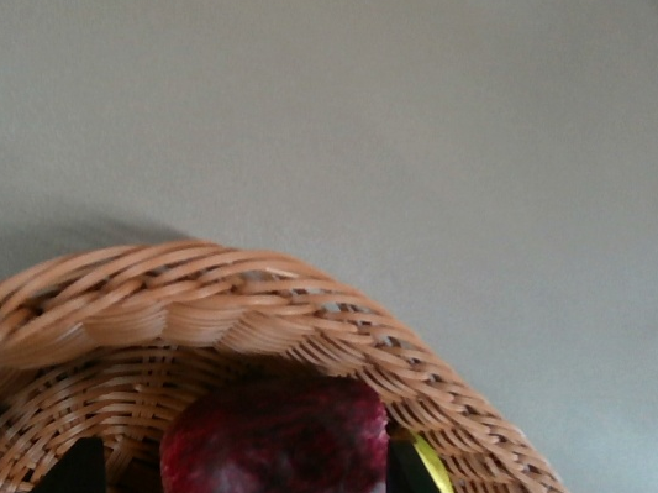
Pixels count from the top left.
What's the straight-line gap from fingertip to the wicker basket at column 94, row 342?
approx. 6.8 cm

